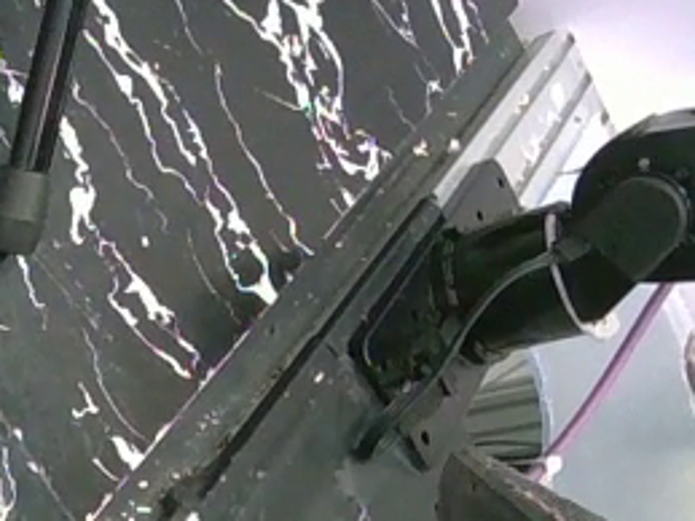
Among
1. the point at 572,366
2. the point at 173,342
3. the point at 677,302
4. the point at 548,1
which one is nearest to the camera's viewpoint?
the point at 173,342

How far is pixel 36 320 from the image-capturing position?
317mm

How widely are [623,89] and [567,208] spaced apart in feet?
1.03

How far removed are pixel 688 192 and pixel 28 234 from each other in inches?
10.38

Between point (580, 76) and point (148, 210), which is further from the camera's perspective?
point (580, 76)

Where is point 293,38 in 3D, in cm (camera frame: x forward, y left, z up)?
(48.6, 2.5, 9.9)

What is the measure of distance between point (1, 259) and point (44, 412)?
4.9 cm

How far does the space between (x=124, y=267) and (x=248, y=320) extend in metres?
0.07

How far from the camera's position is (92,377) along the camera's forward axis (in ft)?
1.08

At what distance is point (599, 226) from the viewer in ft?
1.49

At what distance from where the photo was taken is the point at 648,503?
2.221 feet

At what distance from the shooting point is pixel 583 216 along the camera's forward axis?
0.46 m

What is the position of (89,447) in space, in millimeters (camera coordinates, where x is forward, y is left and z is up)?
(320, 80, -58)

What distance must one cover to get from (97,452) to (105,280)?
2.33 inches

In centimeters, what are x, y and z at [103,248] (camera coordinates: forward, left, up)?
(35.0, 8.2, 0.4)

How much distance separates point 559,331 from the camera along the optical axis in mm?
488

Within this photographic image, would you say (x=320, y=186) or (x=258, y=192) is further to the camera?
(x=320, y=186)

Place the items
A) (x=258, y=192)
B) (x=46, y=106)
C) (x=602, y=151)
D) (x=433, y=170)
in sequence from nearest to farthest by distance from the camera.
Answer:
(x=46, y=106)
(x=258, y=192)
(x=602, y=151)
(x=433, y=170)

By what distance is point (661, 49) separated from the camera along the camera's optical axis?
0.75m

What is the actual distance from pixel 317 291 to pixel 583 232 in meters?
0.11

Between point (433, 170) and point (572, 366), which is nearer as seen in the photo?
point (433, 170)

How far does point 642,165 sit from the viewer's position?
17.76 inches

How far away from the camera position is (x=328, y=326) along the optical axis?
44.9 centimetres
